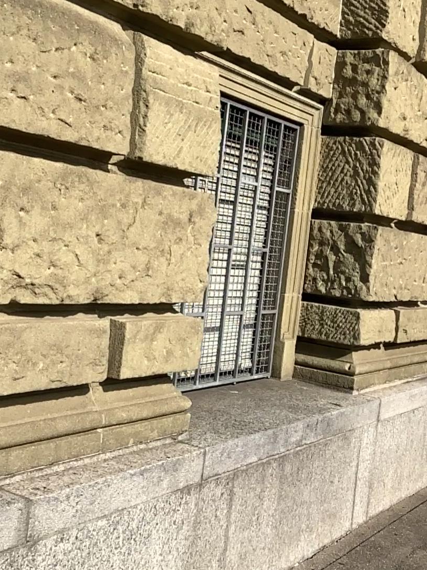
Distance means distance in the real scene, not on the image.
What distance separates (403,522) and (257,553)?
1.40m

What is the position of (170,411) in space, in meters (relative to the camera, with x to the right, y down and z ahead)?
(-0.17, 0.51, 3.40)

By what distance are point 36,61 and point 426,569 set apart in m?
3.12

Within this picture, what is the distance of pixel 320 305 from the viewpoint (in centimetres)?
494

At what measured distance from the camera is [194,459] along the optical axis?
3263 millimetres

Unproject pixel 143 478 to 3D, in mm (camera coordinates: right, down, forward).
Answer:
(-247, 686, 3022)

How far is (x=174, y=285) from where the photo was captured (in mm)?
3263

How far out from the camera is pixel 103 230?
288 cm

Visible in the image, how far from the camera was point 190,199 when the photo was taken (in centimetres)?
321

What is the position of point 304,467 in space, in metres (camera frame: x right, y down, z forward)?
(0.45, 0.91, 4.19)

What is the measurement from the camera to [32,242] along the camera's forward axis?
2614 millimetres

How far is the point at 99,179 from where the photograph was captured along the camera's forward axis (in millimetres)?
2809

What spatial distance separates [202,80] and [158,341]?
102 cm

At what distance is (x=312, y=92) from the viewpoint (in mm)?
4885

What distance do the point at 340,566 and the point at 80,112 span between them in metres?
2.64

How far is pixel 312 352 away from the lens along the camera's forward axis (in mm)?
4964
